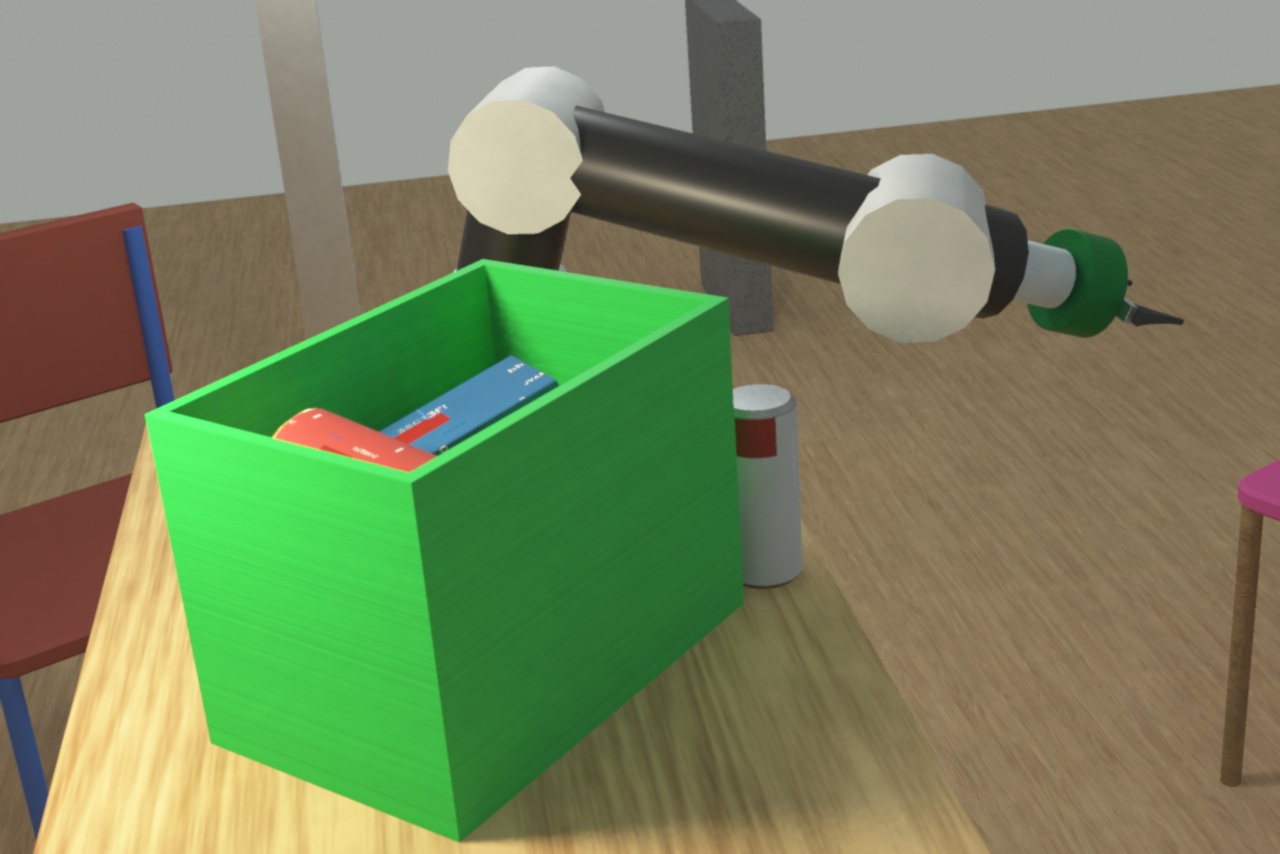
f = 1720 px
depth of the can @ column 768, row 485
In inches, please. No need to be exact. Answer: 45 inches.
Work out whether point column 1070, row 496 or point column 286, row 760 is the more distant one. Answer: Point column 1070, row 496.
In the actual world, point column 130, row 220 is how far from the can @ column 768, row 485, in inches? No need to be exact. Answer: 59 inches.
Give the depth of point column 166, row 465 relative to the camera. In inches, please. No need to be exact. Answer: 38 inches.
Point column 1121, row 148 or point column 874, row 225: which one is farther away from the camera? Answer: Point column 1121, row 148.
Where along the depth axis is point column 391, row 690, counting from the camera, in inches? No need to be exact. Answer: 37 inches.
For this image, determine the depth of point column 130, row 220. In inches, please. No need to be exact. Answer: 94 inches.
how far is it point column 166, row 465 to point column 286, row 760
In inches, please. No need to be exact. Answer: 7 inches.
